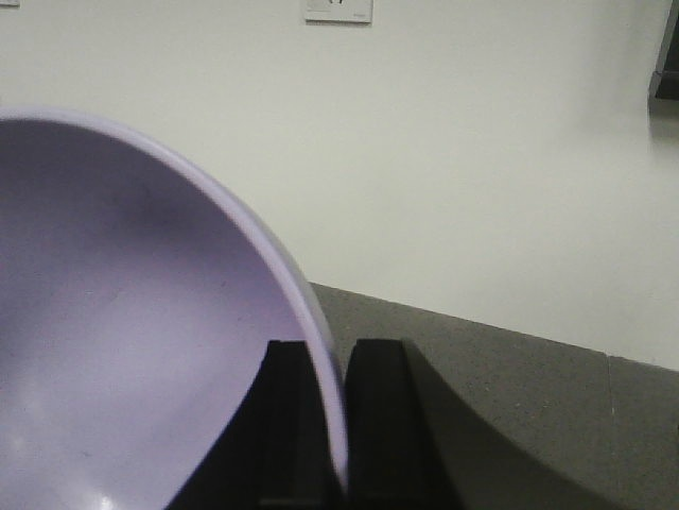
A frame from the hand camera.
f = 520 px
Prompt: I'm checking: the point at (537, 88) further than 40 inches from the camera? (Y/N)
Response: N.

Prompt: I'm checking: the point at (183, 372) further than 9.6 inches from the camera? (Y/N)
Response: N.

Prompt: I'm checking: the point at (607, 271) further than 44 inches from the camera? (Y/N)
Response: N.

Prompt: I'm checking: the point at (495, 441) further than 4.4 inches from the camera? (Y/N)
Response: N.

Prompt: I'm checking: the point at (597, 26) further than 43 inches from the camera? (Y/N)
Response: N.

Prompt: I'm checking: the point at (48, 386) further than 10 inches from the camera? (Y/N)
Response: N.

